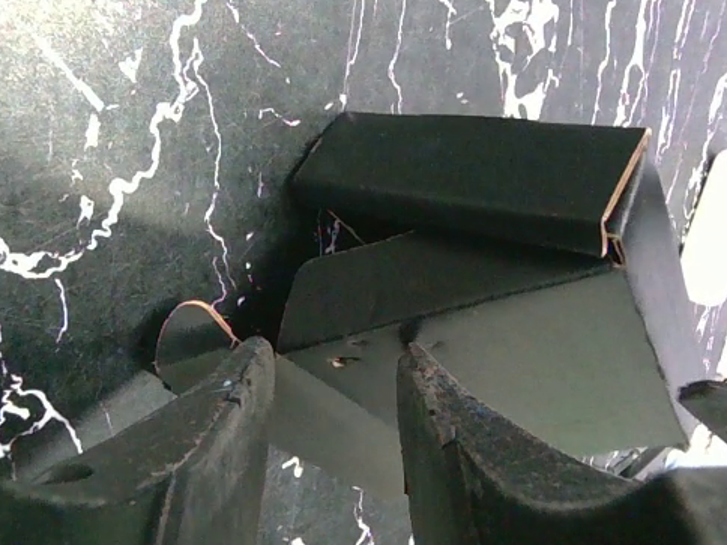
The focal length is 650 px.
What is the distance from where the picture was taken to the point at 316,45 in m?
0.16

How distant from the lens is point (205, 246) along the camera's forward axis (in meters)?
0.15

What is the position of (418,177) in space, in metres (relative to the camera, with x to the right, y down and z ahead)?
(0.012, -0.021, 0.148)

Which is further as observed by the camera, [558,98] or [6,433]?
[558,98]

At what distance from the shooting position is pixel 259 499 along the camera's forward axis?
12.3cm

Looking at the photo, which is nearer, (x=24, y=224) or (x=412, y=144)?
(x=24, y=224)

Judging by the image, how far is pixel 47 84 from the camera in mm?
115

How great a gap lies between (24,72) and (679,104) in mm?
356

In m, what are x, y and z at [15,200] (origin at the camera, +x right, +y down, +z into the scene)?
(-0.064, -0.013, 0.116)

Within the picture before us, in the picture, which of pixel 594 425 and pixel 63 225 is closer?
pixel 63 225

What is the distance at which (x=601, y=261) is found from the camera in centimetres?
12.3

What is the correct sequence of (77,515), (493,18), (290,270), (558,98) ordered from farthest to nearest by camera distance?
(558,98)
(493,18)
(290,270)
(77,515)

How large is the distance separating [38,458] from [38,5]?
9.0 cm

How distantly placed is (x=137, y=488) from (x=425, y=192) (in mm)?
97

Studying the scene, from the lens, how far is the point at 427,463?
0.10 m

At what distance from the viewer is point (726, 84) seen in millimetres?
426

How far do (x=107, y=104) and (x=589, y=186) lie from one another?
94 mm

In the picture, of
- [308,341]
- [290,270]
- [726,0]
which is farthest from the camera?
[726,0]

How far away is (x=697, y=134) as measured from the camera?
410mm

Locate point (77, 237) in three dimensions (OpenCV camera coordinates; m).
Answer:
(-0.057, -0.007, 0.127)

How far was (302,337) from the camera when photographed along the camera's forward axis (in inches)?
6.03

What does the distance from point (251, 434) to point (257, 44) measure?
87 mm

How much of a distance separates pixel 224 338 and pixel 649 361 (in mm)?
99
